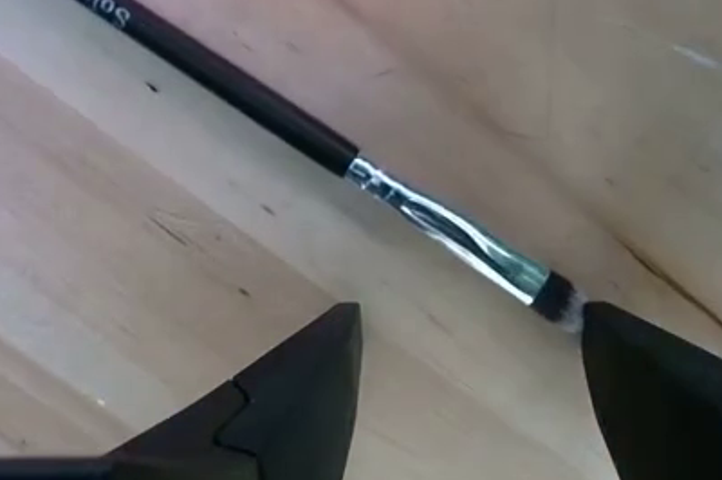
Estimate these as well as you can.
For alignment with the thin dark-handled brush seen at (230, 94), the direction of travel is left.
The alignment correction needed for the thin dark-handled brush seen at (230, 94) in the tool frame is 45 millimetres to the left and 43 millimetres up.
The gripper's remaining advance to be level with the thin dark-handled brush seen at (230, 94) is 9 millimetres.
